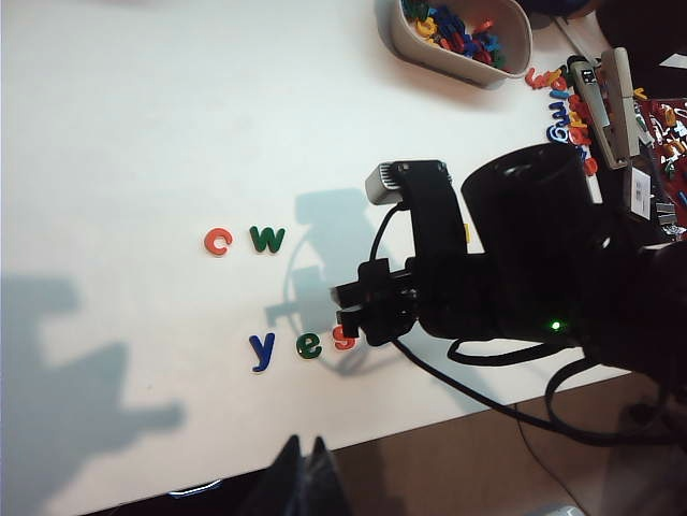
The camera depth at the spot at (247,249) is 45.2 centimeters.
Comparing how far the spot at (597,114) and the spot at (17,411) are from the camera, the farther is the spot at (597,114).
Seen from the camera, the spot at (169,264) lies at a depth of 42.0 centimeters.
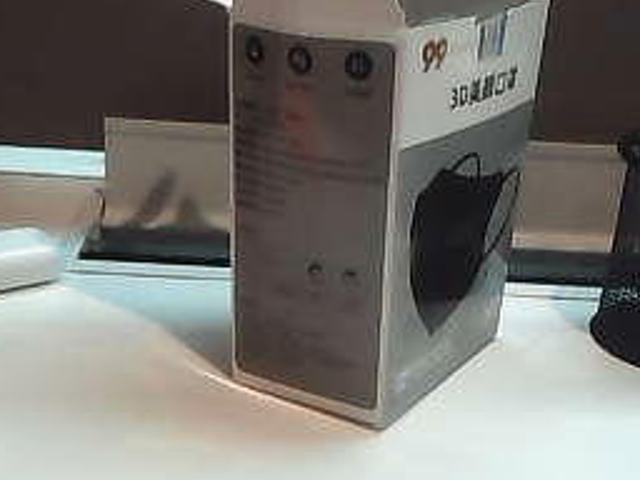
The camera depth at the spot at (593,96) is 73.1 centimeters.
Comparing how far the spot at (243,286) and the spot at (376,63) are from the camera, the farther is the spot at (243,286).
Seen from the camera, the spot at (488,356) lies at a depth of 55.6 centimeters.
